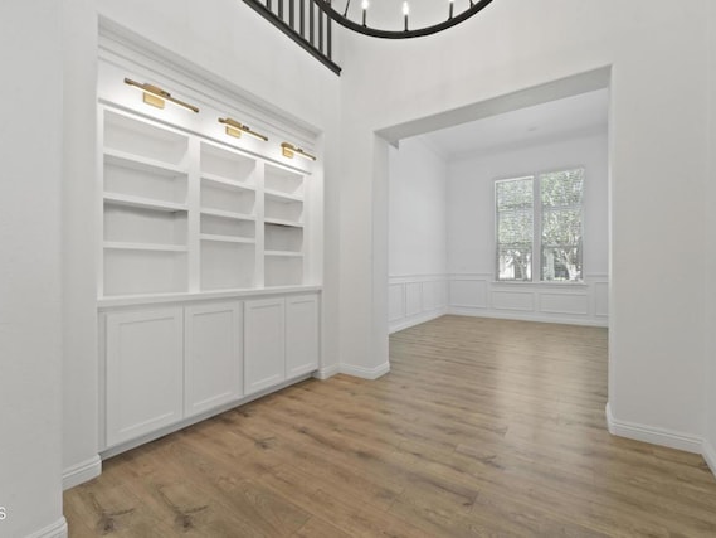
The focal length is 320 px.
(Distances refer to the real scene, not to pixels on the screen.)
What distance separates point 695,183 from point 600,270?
5150 millimetres

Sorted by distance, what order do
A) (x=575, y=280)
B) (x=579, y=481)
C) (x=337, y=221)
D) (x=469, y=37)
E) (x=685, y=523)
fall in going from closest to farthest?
(x=685, y=523) → (x=579, y=481) → (x=469, y=37) → (x=337, y=221) → (x=575, y=280)

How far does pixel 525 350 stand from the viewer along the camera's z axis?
4.43 metres

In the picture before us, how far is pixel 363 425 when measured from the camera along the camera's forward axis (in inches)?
93.0

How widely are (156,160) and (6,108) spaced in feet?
3.42

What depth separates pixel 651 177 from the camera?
2118mm

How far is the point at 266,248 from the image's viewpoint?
3.22m

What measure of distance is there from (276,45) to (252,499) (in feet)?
11.0

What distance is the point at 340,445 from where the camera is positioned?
2084 millimetres

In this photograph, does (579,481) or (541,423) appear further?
(541,423)

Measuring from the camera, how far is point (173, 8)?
7.01 ft

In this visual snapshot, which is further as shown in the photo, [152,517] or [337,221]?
[337,221]

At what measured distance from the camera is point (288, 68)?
2.96 m

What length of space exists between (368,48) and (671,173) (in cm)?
281

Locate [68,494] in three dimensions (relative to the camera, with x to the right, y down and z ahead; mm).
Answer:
(-1453, 1131, 1613)

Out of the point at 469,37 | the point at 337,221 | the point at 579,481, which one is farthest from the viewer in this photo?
the point at 337,221

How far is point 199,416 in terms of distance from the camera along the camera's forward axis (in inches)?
94.6

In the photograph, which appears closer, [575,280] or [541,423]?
[541,423]

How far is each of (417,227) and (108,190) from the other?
5429 millimetres

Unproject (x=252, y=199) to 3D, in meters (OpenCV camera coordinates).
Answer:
(-0.94, -0.61, 2.86)

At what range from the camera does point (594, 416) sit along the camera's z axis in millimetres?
2489

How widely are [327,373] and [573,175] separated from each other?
6455 mm

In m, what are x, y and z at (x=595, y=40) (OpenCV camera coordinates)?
(1.65, -1.58, 2.27)
